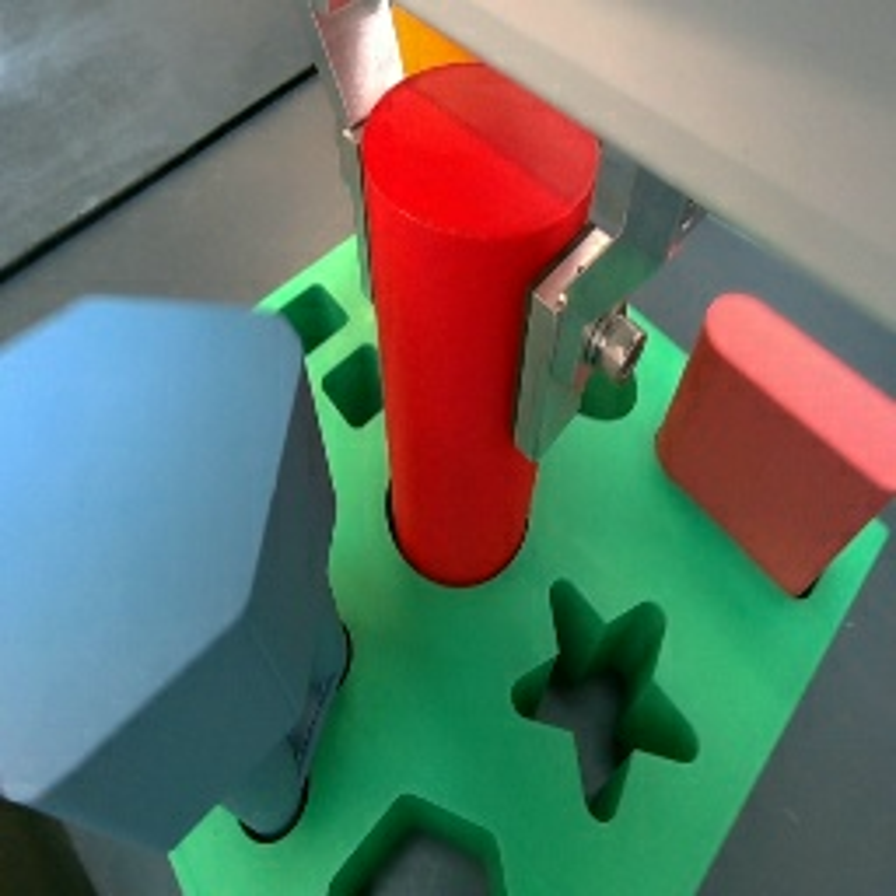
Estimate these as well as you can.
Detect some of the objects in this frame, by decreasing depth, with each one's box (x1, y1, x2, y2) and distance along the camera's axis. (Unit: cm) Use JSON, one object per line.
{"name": "green shape sorting board", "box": [172, 242, 886, 896], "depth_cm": 16.4}
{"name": "pink oval block", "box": [658, 294, 896, 595], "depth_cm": 15.9}
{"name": "blue hexagonal block", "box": [0, 301, 346, 850], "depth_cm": 7.1}

